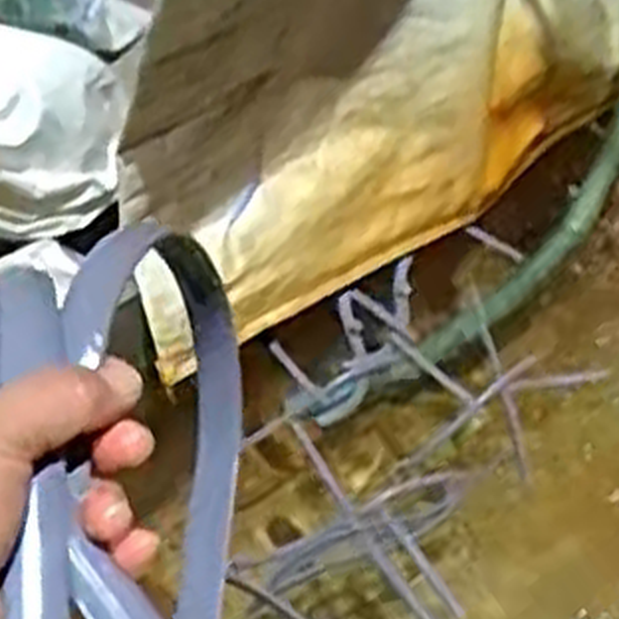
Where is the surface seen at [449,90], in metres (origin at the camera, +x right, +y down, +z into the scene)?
(0.094, -0.147, 0.861)

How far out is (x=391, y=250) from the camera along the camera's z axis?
0.889 meters

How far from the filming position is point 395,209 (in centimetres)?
87.4

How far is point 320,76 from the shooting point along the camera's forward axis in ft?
2.642

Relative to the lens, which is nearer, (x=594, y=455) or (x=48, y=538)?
(x=48, y=538)

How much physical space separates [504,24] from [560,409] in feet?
0.891

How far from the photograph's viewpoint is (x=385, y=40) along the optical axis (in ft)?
2.685

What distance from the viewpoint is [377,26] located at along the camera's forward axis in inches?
31.84

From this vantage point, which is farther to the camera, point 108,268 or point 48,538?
point 108,268

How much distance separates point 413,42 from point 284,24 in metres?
0.132

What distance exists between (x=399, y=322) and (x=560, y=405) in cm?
13.1

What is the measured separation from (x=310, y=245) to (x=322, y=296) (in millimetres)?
42

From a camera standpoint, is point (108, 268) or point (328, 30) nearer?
point (108, 268)

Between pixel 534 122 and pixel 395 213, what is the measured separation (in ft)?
0.535

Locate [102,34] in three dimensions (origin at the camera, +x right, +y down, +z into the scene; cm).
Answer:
(-21.9, -29.0, 132.5)

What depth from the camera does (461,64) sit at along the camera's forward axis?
0.852 metres

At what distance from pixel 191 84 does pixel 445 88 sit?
0.220m

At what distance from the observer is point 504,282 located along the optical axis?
0.931 metres

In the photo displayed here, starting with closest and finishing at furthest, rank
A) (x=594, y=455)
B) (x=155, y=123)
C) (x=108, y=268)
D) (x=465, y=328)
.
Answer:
(x=108, y=268) < (x=155, y=123) < (x=594, y=455) < (x=465, y=328)

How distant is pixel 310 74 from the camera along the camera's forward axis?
2.618 feet

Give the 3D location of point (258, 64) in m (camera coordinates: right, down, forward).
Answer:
(-0.030, -0.144, 0.743)

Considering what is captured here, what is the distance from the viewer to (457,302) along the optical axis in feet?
3.028

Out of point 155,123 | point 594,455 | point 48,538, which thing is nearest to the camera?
point 48,538
